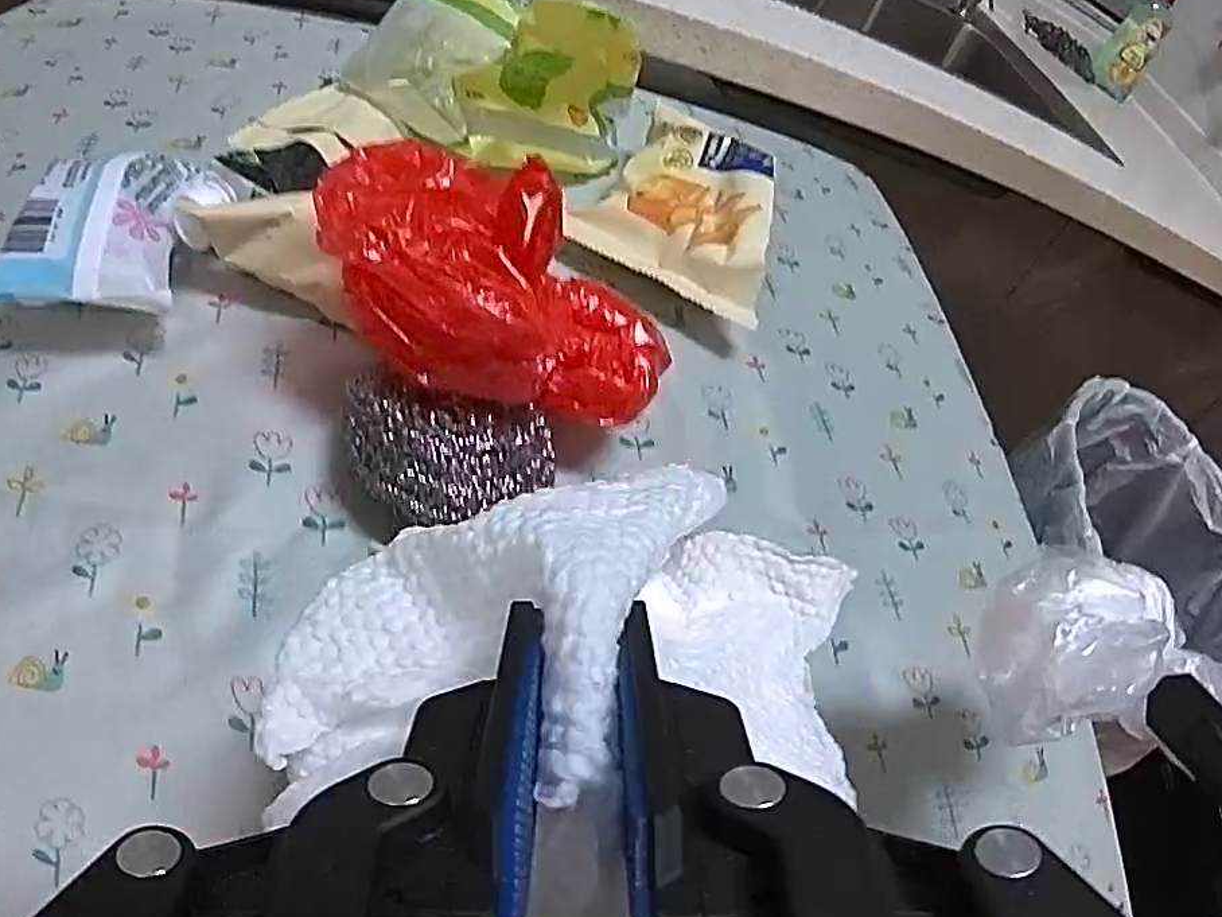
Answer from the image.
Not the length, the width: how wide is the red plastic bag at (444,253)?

~6.8 centimetres

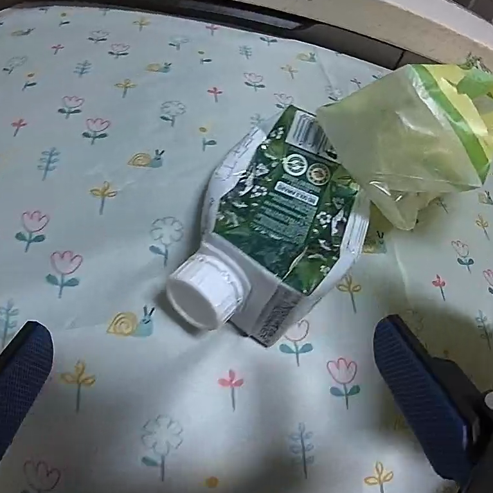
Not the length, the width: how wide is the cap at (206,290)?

~2.6 centimetres

